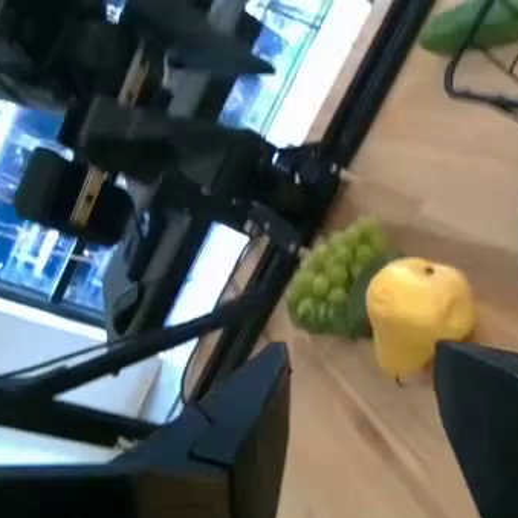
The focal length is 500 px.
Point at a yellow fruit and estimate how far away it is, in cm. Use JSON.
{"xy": [419, 291], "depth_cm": 35.6}
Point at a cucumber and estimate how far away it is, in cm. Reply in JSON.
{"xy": [503, 29], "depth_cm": 43.8}
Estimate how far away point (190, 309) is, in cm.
91.6
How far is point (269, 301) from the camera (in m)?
0.635
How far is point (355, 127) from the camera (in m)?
0.616
